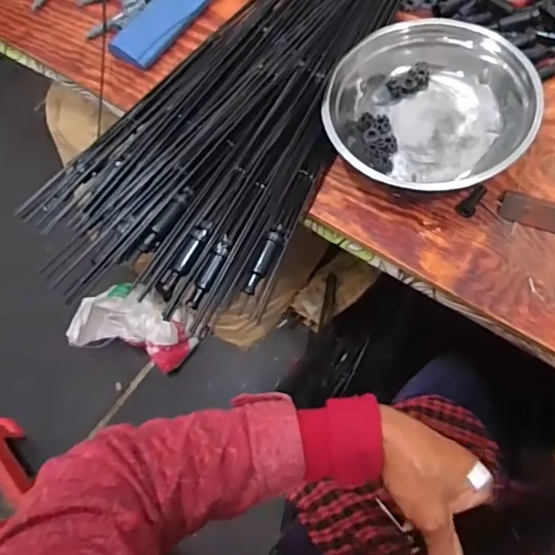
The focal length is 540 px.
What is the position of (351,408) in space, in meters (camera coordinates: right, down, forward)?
(0.055, 0.096, 0.404)

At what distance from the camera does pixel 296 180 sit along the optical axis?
0.579m

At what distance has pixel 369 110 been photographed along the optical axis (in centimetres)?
62.1

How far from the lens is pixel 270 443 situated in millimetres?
396

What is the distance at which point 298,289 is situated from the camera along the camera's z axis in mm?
1259

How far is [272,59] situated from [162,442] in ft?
1.357

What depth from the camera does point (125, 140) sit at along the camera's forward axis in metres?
0.607

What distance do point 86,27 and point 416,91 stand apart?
0.488m

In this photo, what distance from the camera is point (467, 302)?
0.514 metres

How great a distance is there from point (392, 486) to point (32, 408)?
4.950ft

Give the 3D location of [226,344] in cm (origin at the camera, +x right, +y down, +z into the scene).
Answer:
(-12.0, 15.7, 133.4)

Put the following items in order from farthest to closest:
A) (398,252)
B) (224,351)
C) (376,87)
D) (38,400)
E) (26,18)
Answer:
(38,400) → (224,351) → (26,18) → (376,87) → (398,252)

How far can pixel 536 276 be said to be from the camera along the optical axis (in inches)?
20.05

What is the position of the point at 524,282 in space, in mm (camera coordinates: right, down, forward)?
(240, 5, 509)

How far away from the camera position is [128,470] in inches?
15.09

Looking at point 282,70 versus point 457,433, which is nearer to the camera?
point 282,70

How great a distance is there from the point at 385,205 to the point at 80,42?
501 mm

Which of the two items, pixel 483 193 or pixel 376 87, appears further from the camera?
pixel 376 87

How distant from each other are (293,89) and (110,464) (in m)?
0.410

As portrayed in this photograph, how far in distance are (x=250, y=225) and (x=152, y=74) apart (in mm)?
294

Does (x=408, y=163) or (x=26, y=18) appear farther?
(x=26, y=18)

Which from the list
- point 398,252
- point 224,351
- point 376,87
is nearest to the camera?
point 398,252

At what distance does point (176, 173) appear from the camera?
554 millimetres
